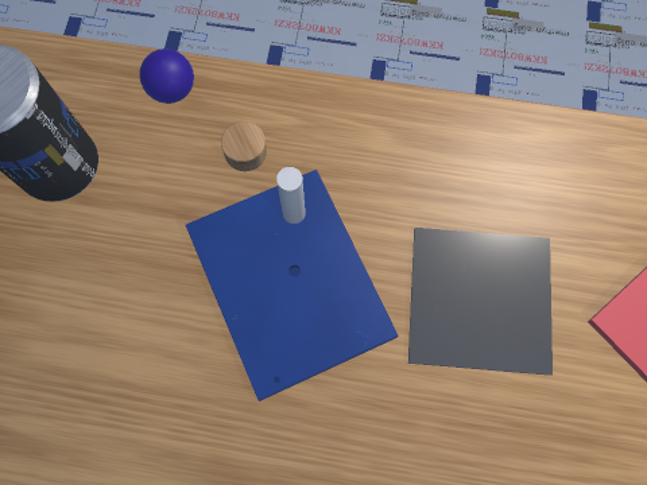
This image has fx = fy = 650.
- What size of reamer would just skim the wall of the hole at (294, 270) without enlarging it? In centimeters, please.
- Roughly 0.9 cm
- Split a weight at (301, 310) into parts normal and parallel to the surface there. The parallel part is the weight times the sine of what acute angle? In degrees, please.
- Roughly 0°
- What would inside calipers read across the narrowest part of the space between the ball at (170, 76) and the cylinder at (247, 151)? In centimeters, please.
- Roughly 4.6 cm
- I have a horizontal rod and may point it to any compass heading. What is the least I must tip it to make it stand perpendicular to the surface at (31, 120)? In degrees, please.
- Roughly 1°
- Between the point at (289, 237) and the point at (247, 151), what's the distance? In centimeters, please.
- Roughly 7.6 cm
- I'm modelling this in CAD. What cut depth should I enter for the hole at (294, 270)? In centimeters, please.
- Roughly 0.7 cm
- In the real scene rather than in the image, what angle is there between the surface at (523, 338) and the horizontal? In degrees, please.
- Roughly 0°
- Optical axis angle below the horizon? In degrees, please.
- Roughly 73°
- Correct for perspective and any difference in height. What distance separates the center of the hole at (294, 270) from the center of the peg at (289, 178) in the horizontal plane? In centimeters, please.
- Roughly 4.6 cm
